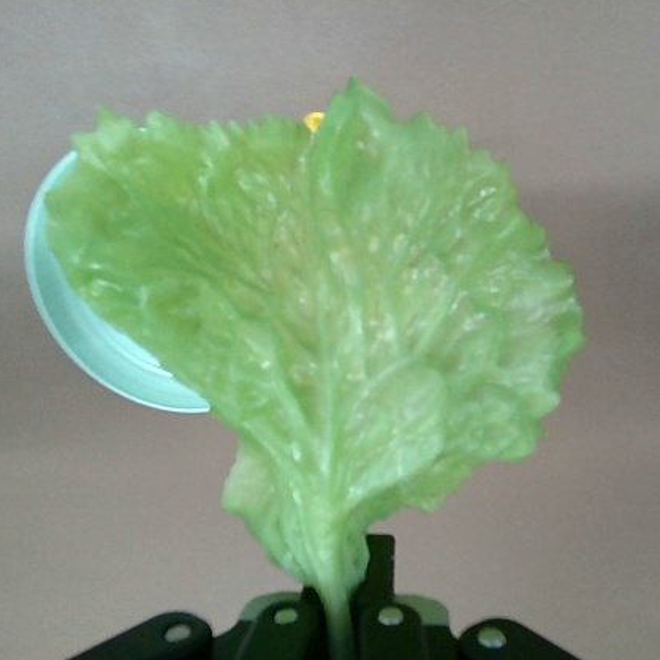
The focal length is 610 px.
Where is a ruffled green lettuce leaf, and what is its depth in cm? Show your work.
Location: (325, 339)
Edges: (184, 123), (475, 468)
Span in the image = √((475 - 184)² + (468 - 123)²) = 451 px
Actual span ≈ 10.5 cm
Distance = focal length × actual span / span in the image = 610 × 10.5 / 451 = 14.2 cm
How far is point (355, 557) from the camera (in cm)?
13.2
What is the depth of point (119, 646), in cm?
10.7
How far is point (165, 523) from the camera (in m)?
0.522
